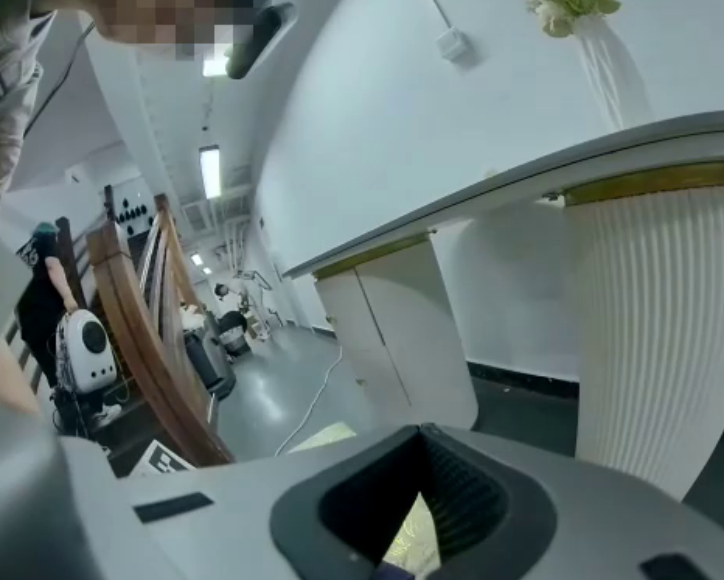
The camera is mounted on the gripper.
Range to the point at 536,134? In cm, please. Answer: 48.8 cm
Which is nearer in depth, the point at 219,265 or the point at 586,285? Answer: the point at 586,285
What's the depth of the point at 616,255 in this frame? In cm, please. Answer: 15.2 cm
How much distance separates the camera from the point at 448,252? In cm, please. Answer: 90.3 cm
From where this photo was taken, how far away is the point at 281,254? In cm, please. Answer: 309.2 cm
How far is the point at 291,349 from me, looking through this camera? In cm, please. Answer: 276.4 cm
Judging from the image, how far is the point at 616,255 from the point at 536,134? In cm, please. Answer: 57.7 cm
